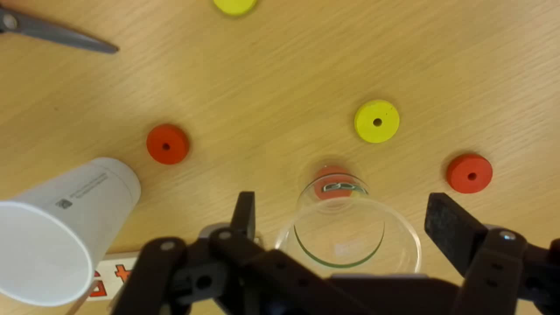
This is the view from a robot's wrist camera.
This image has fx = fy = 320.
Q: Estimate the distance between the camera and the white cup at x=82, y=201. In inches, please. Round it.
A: 9 inches, roughly.
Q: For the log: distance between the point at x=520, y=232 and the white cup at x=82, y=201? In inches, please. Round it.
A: It comes to 15 inches.
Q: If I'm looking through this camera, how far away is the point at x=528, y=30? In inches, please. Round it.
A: 10 inches, roughly.
